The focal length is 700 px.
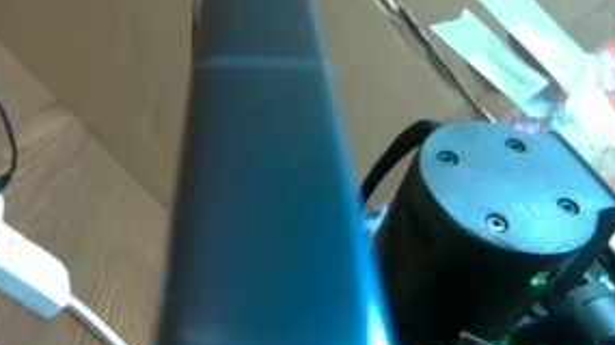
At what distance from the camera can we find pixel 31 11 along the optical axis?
92.9cm

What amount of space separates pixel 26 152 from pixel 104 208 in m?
0.129

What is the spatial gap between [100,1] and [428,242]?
2.705 feet

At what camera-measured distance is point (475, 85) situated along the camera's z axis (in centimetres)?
103.1

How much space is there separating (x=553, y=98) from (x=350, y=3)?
0.325 meters

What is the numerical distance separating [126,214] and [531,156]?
2.472 feet

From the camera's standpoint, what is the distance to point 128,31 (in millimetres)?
950

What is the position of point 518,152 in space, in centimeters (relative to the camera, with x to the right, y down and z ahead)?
(6.6, -0.6, 23.7)

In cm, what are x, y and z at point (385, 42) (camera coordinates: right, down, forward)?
(10.2, -17.9, 99.4)

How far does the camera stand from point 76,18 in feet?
3.077

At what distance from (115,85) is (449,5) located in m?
0.472

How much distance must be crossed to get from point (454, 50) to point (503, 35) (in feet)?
0.223

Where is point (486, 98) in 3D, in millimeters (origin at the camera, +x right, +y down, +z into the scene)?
(246, -105, 1039)

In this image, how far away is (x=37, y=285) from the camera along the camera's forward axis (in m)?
0.594

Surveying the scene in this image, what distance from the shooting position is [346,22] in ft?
3.206

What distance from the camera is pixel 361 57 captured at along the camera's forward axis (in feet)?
3.274

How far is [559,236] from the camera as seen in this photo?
0.698 feet

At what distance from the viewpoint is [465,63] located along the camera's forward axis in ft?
3.342
